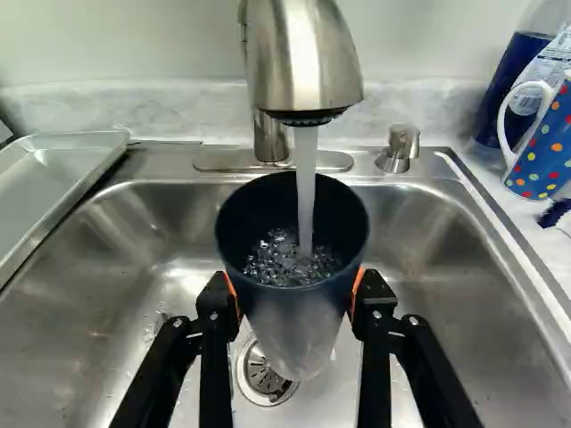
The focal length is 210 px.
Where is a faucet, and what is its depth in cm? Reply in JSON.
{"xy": [304, 79], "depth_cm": 8.1}
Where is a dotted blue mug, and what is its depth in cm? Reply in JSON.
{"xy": [533, 174], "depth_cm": 24.8}
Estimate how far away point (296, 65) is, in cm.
8.1
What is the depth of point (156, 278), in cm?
39.9
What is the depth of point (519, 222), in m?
0.25
